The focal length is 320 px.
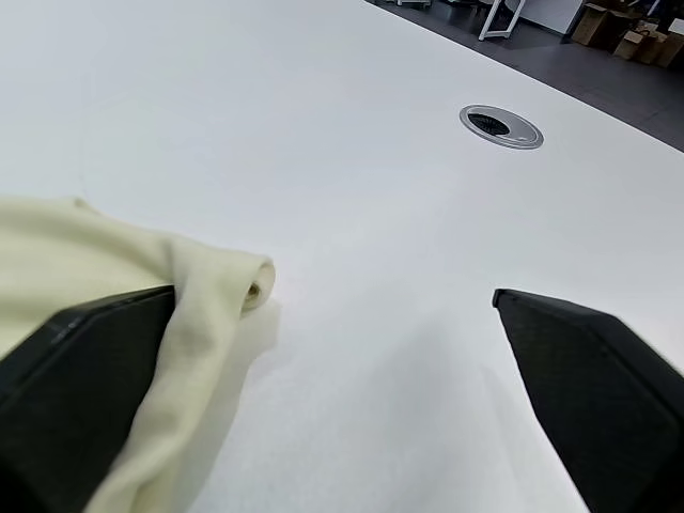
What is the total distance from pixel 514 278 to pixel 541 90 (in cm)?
26.2

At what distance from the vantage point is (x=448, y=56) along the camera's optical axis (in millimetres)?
322

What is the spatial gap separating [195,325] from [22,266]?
0.057 metres

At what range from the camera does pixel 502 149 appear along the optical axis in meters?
0.215

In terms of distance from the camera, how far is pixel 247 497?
2.88 inches

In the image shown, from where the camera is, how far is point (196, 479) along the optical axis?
73 millimetres

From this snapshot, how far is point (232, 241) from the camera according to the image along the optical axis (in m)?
0.124

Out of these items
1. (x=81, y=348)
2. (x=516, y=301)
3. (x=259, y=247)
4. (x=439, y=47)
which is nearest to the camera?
(x=81, y=348)

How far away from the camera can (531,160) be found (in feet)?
0.689

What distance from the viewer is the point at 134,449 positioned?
0.226 ft

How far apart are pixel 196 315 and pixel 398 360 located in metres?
0.061

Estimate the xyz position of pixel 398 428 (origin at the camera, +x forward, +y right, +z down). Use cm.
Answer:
(9.1, 1.6, 4.3)

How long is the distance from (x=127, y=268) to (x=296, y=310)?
0.168 feet

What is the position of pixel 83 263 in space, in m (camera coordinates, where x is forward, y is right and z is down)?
(0.096, -0.076, -0.003)

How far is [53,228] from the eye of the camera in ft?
0.336

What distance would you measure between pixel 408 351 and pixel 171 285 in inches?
2.92

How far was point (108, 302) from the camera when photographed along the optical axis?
0.231 ft

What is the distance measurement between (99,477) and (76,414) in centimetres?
1.7

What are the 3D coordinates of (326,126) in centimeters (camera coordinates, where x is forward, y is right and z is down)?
(19.3, -0.8, -8.8)

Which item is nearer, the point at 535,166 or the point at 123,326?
the point at 123,326

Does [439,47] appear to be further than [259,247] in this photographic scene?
Yes

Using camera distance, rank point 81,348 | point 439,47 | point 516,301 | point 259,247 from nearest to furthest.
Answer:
point 81,348, point 516,301, point 259,247, point 439,47
